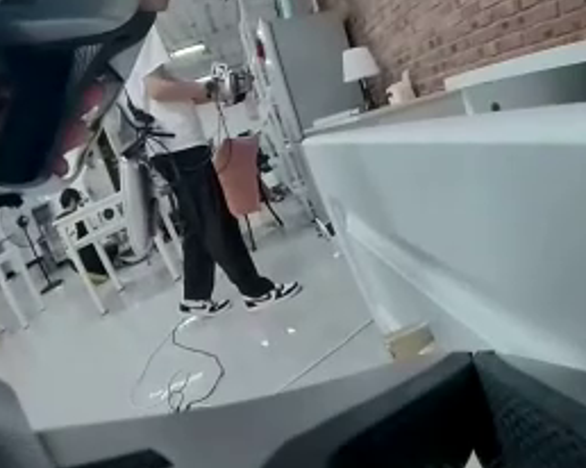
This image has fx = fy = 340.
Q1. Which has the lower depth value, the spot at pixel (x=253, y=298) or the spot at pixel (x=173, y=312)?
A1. The spot at pixel (x=253, y=298)

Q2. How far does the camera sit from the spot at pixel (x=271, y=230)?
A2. Approximately 341 cm

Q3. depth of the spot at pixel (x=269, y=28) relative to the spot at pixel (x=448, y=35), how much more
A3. Approximately 99 cm

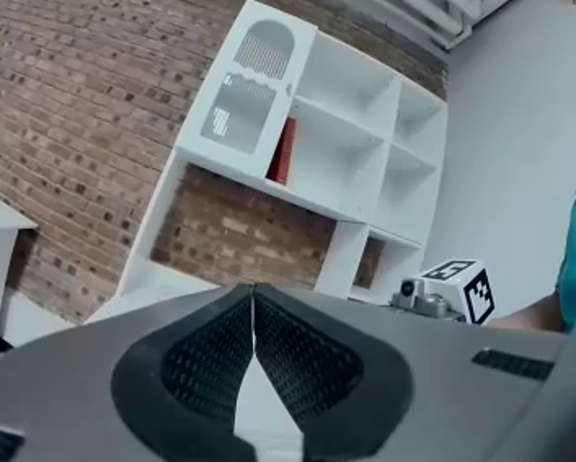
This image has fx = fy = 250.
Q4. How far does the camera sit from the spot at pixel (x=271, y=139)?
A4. Approximately 73 cm

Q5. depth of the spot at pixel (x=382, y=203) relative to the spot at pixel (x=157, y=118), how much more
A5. Approximately 23 cm

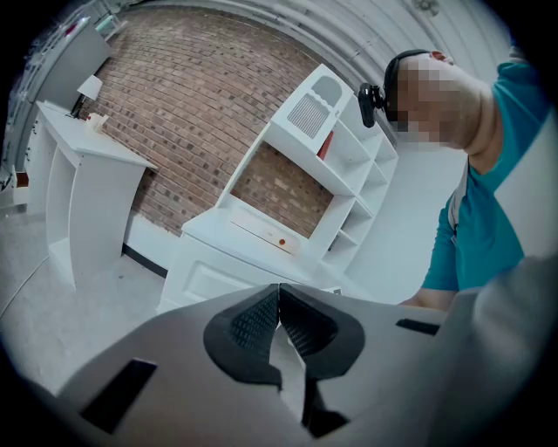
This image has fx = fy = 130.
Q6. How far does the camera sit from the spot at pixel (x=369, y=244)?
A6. Approximately 117 cm

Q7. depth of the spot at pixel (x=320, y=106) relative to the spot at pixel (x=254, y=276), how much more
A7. Approximately 24 cm

